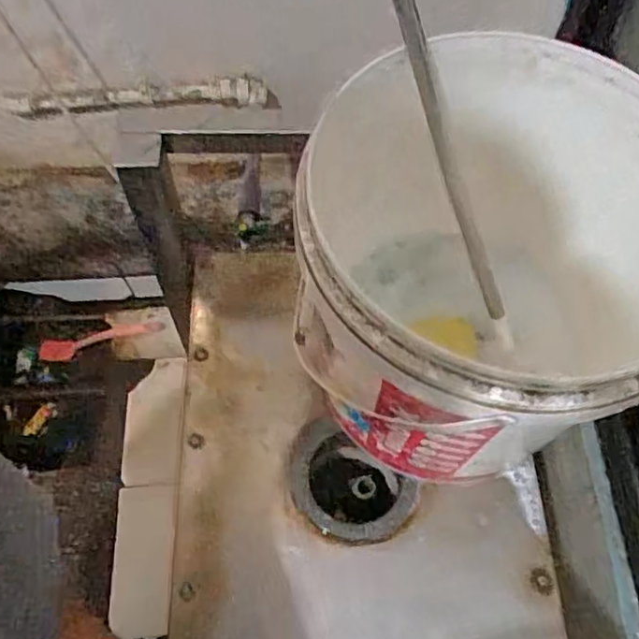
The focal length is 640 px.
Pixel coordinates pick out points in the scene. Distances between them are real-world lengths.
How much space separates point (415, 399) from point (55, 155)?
0.872m

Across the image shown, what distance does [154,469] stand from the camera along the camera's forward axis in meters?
1.367

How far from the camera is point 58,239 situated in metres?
1.301

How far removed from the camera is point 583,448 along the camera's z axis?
24.91 inches

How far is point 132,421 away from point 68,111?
0.660 metres

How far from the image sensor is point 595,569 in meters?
0.604

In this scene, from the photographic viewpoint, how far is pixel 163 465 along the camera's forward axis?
4.489 ft

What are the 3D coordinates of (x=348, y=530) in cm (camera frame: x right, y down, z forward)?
(2.9, 21.0, 63.0)

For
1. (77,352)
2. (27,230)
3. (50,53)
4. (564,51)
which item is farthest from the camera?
(77,352)

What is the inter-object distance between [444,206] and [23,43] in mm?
644

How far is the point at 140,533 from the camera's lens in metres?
1.353

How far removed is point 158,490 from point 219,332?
75.1cm

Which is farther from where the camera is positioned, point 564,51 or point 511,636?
point 511,636

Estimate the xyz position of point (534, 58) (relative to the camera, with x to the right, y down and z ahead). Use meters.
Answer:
(0.173, -0.209, 0.504)

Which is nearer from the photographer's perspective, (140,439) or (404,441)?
(404,441)

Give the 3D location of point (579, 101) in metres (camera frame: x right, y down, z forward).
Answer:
(0.213, -0.178, 0.511)

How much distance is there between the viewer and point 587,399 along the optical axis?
1.254 ft

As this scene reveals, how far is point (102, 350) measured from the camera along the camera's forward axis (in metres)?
1.597

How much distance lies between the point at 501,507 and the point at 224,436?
29.5 cm

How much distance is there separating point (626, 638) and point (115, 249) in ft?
3.584

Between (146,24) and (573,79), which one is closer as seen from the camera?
(573,79)

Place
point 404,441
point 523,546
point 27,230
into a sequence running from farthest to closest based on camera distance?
point 27,230 → point 523,546 → point 404,441

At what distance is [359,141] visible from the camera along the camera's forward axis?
592mm
